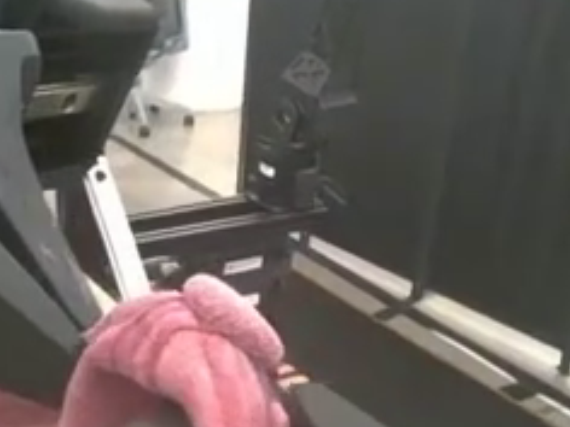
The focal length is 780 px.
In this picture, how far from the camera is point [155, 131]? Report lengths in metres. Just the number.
3.846
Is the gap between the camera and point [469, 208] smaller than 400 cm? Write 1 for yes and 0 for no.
1
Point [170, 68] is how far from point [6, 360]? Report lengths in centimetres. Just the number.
396.0
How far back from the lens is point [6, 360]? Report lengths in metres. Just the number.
0.136
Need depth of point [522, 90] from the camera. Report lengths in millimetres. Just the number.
2245
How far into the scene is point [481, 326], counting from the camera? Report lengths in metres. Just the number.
2.487
